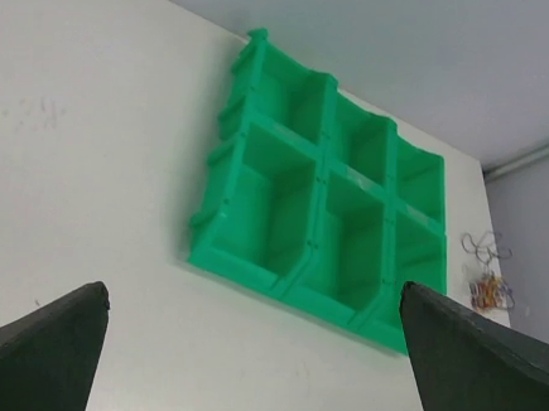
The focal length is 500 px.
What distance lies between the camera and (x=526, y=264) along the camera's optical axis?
960 mm

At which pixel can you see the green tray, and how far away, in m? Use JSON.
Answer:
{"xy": [217, 221], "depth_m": 0.502}

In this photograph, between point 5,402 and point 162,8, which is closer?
point 5,402

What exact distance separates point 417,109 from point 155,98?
49.4 centimetres

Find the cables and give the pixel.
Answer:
[487,280]

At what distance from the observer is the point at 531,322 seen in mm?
922

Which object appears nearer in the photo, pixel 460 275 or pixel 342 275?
pixel 342 275

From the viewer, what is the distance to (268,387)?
54.7cm

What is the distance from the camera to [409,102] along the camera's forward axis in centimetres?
87.3

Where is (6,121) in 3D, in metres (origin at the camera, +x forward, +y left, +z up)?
(0.478, 0.262, 0.082)

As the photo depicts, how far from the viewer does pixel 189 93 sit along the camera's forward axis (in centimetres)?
63.1

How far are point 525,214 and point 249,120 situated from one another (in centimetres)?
68.3

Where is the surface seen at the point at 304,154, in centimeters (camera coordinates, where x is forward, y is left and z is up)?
(60.6, -3.6, 6.1)

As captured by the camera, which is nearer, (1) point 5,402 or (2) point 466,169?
(1) point 5,402

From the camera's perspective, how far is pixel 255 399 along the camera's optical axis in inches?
20.98

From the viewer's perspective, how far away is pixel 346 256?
67.9 cm

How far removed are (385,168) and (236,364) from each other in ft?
1.124

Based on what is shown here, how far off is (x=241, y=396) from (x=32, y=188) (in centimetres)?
30.3

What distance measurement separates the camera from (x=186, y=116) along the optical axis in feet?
2.016
